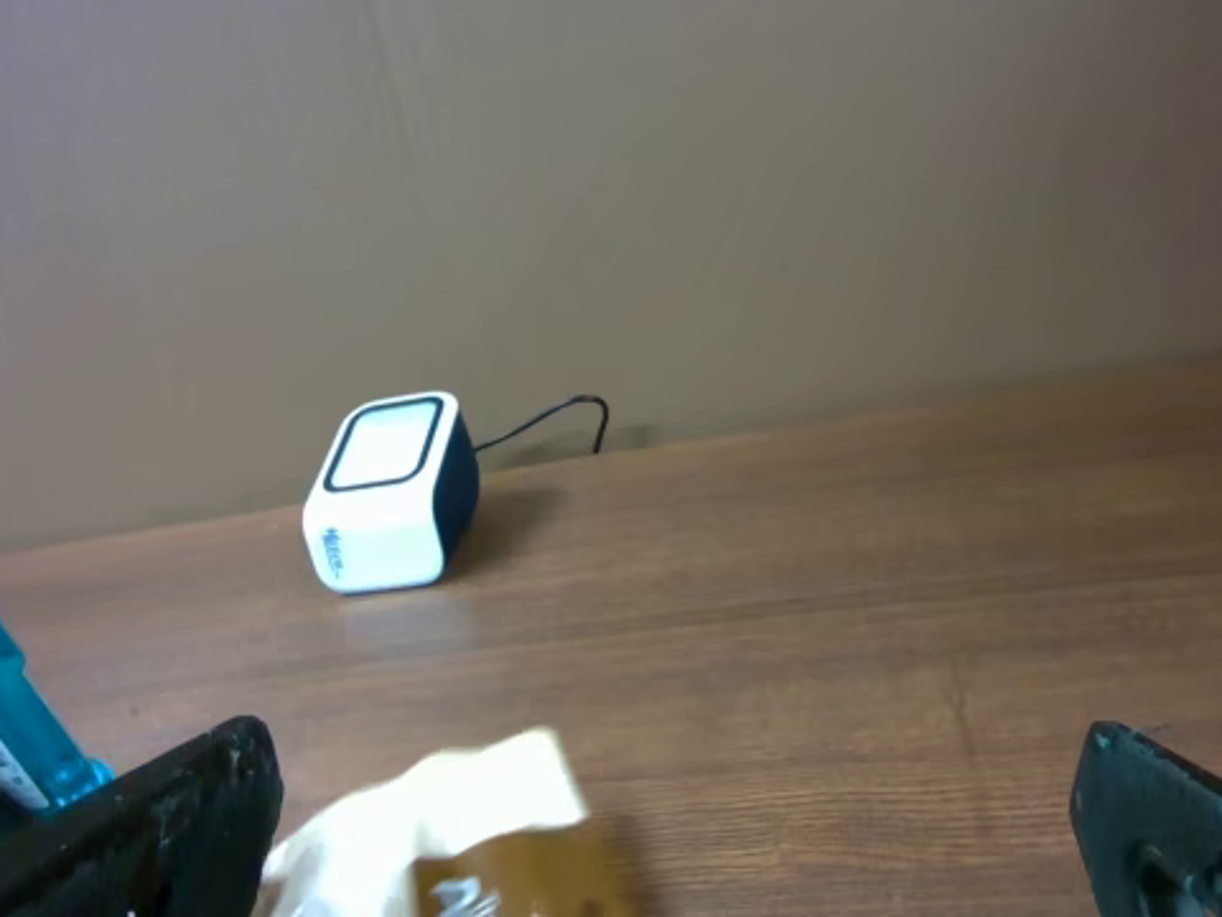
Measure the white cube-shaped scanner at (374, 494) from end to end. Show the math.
Physical size: about 10.8 cm
Opposite edges: (307, 503), (477, 482)
Size in the image = sqrt((477 - 307)^2 + (503 - 482)^2) = 171 px
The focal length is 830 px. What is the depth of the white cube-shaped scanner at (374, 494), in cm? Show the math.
Depth = focal length * physical size / size in the image = 830 * 10.8 / 171 = 52.4 cm
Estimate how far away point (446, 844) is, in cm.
30.5
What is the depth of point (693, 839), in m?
0.310
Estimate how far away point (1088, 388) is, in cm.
58.0
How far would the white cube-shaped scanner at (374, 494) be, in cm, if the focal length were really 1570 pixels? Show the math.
Depth = focal length * physical size / size in the image = 1570 * 10.8 / 171 = 99.2 cm
